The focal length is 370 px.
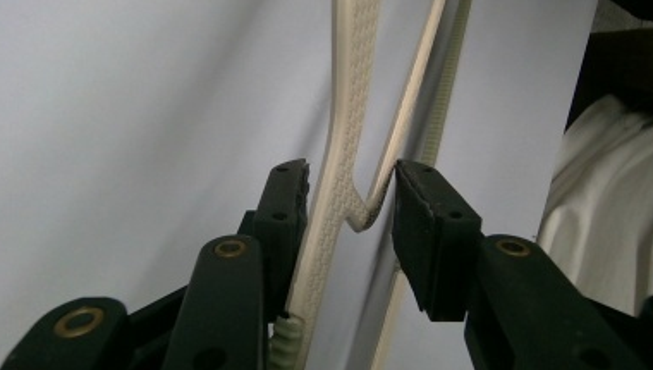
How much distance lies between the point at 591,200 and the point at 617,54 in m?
0.15

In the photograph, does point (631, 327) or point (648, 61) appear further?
point (648, 61)

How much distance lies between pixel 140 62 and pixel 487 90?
162mm

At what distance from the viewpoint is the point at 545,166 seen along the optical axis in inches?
7.43

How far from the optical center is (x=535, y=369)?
0.05 m

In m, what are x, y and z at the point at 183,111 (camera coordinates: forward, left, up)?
(0.145, 0.056, 0.029)

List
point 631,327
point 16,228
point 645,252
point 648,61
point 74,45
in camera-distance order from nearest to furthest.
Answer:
point 631,327 → point 16,228 → point 74,45 → point 645,252 → point 648,61

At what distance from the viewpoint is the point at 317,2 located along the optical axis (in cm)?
17.5

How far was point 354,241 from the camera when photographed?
0.490 feet

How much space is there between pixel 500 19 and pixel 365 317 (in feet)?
0.58

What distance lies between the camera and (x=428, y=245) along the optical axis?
0.08 meters

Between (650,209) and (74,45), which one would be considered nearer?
(74,45)

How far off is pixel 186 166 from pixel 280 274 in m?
0.08

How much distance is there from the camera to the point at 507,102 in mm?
193

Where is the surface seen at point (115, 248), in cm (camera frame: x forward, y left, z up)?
(12.6, 7.2, -2.2)

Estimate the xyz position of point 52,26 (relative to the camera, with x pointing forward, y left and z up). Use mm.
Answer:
(141, 104, 60)

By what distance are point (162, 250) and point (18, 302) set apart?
44 mm

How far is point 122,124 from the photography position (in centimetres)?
13.8

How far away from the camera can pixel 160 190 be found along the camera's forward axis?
0.14 meters

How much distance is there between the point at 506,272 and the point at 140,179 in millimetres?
122

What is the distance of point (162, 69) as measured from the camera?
0.15 m

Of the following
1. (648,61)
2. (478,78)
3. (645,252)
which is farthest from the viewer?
(648,61)

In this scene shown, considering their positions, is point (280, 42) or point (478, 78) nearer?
point (280, 42)
